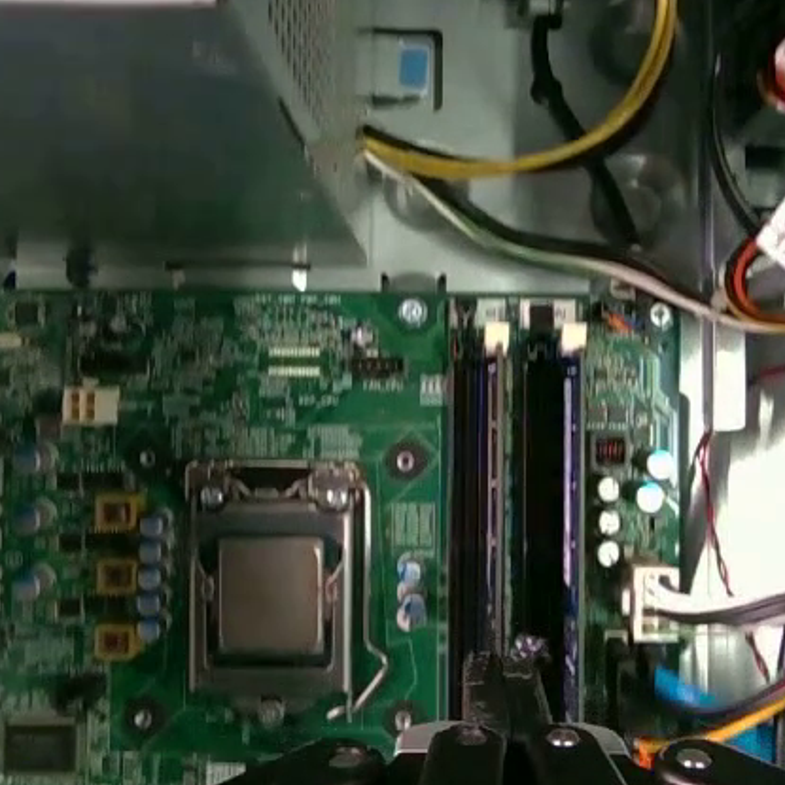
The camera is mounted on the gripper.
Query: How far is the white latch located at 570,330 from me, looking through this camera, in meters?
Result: 0.200 meters
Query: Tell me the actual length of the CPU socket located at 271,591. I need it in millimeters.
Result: 66 millimeters
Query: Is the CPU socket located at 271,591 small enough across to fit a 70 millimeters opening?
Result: yes
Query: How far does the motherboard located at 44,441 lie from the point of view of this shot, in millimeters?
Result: 214 millimeters
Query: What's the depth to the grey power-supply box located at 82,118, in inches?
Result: 4.4 inches
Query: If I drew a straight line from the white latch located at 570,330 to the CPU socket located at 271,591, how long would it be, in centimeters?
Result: 11.1 centimeters
